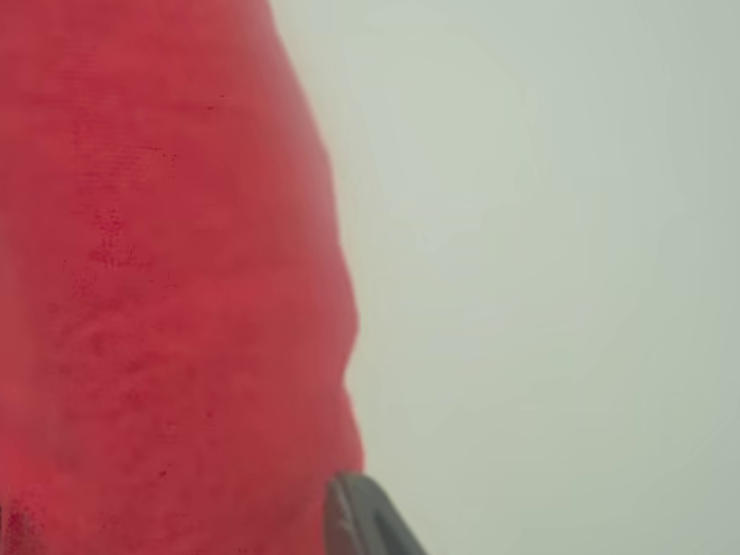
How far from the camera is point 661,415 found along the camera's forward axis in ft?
1.94

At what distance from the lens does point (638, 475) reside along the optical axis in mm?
604

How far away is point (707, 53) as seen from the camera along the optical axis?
0.54m

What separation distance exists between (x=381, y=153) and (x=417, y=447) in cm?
21.9

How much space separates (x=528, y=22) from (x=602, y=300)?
0.582 ft

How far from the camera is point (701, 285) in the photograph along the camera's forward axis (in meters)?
0.56

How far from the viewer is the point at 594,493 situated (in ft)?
2.02

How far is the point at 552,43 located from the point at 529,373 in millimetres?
209

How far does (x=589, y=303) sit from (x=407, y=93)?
0.18m

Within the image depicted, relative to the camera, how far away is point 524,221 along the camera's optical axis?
0.58m

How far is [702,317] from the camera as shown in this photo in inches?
22.38

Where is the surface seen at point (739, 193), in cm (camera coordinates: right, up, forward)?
(20.4, 4.4, 54.7)

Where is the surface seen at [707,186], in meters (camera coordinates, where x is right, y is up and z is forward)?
(0.188, 0.049, 0.551)

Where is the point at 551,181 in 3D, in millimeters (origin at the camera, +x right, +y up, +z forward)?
(107, 57, 573)

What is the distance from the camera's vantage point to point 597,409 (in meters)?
0.60

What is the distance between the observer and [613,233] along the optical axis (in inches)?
22.46
